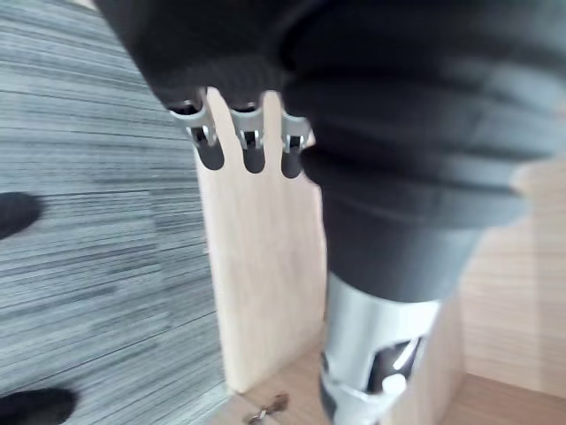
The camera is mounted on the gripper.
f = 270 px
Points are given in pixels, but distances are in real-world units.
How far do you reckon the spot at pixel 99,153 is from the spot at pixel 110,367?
41.6 centimetres
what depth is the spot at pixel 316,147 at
6.3 centimetres
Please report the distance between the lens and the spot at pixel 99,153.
52.3 centimetres
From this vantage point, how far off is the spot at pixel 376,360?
6.4 centimetres
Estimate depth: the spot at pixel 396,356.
6.3 centimetres
